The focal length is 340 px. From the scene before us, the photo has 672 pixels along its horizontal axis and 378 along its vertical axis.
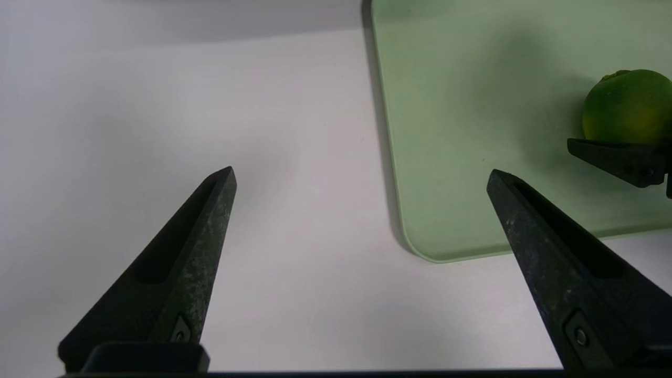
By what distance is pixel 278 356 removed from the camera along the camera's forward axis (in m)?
0.287

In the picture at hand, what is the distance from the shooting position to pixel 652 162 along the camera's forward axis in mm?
235

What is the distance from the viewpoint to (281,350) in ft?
0.943

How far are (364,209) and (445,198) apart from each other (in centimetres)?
7.5

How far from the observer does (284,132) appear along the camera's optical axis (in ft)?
1.010

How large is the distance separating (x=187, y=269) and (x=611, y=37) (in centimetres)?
43.9

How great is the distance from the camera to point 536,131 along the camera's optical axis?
32.0 centimetres

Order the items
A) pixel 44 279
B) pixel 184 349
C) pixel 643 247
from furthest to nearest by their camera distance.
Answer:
pixel 643 247, pixel 44 279, pixel 184 349

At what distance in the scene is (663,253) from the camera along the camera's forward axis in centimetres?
31.6

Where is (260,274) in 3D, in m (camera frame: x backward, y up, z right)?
(-0.293, -0.072, -0.065)

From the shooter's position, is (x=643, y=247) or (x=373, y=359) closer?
(x=373, y=359)

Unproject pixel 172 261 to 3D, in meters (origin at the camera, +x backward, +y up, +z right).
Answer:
(-0.081, -0.017, -0.039)

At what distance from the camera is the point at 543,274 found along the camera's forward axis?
0.296 feet

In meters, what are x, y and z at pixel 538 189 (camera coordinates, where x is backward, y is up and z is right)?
(-0.315, 0.001, 0.191)

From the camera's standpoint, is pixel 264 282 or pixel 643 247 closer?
pixel 264 282

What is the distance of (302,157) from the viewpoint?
30.6cm

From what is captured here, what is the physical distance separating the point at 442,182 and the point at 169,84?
0.264 metres

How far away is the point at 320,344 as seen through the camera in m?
0.290

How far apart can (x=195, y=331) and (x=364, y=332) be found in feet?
0.773

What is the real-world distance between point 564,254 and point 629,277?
1.3cm

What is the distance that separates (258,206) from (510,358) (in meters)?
0.262

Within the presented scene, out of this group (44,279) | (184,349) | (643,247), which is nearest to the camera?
(184,349)

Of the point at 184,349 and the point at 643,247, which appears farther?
the point at 643,247
